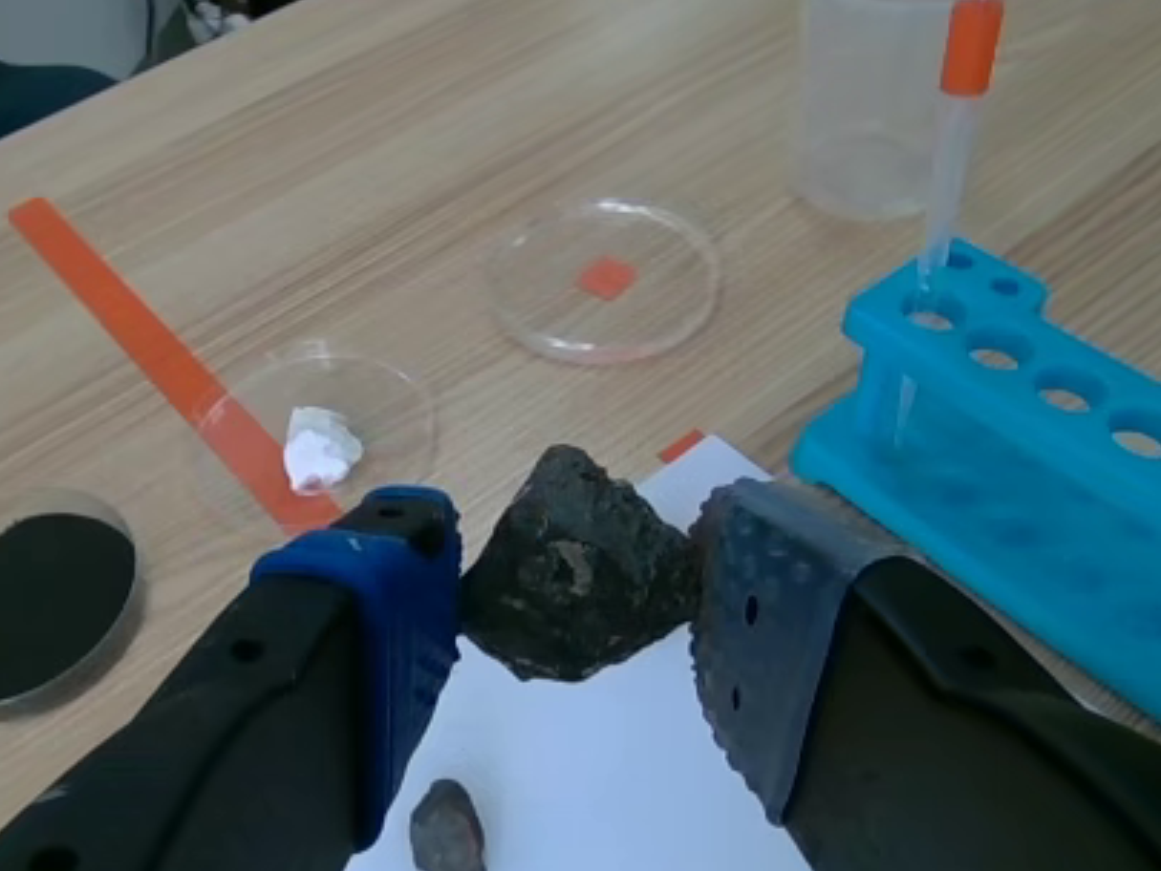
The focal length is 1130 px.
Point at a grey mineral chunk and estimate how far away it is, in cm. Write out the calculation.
Pixel: (586, 577)
Edges: (518, 675), (642, 500)
Apparent size = √((642 - 518)² + (675 - 500)²) = 214 px
True size ≈ 2.6 cm
Distance = focal length · true size / apparent size = 1130 · 2.6 / 214 = 13.7 cm
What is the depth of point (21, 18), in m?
1.68
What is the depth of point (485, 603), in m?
0.13
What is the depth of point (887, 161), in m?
0.43
